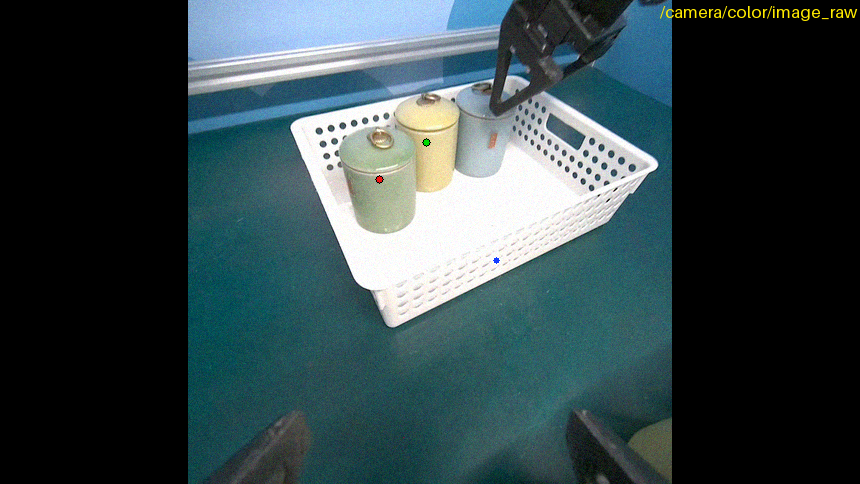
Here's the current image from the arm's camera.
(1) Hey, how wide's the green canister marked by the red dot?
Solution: 70 mm
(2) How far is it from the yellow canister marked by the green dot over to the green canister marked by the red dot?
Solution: 87 mm
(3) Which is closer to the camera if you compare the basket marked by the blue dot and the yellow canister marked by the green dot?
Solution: the basket
